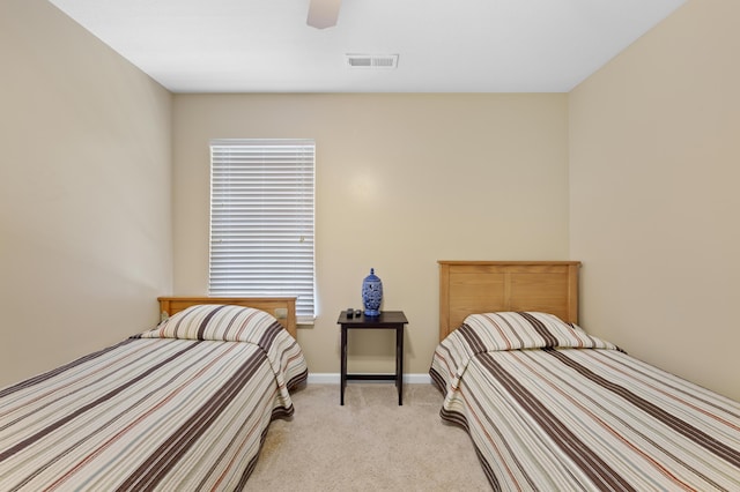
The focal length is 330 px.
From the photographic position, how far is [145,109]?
2.54 meters

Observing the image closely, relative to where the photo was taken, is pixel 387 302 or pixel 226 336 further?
pixel 387 302

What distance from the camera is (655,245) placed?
1976mm

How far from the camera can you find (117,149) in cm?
227

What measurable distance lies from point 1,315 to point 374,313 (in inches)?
82.5

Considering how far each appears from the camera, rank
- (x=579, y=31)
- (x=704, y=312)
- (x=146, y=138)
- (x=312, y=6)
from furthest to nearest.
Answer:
(x=146, y=138)
(x=579, y=31)
(x=704, y=312)
(x=312, y=6)

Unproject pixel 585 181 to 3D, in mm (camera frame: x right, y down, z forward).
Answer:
(1709, -509, 2633)

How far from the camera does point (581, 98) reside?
8.76 feet

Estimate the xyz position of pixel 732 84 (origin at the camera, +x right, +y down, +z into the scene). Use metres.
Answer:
(1.70, -0.76, 1.56)

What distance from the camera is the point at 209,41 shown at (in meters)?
2.11

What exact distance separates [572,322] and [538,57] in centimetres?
202

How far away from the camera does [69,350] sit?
1.90m

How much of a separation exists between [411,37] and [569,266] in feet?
6.96

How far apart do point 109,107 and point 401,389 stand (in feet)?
9.17

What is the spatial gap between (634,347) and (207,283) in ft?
10.6

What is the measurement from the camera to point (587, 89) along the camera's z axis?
102 inches

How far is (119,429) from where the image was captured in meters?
1.17

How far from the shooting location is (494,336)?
230 cm

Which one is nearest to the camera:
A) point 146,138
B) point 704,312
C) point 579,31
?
point 704,312

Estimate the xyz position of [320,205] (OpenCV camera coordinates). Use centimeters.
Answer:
(-43, -36, 288)

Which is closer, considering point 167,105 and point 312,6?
point 312,6

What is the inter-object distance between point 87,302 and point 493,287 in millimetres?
2844

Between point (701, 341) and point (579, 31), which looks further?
point (579, 31)
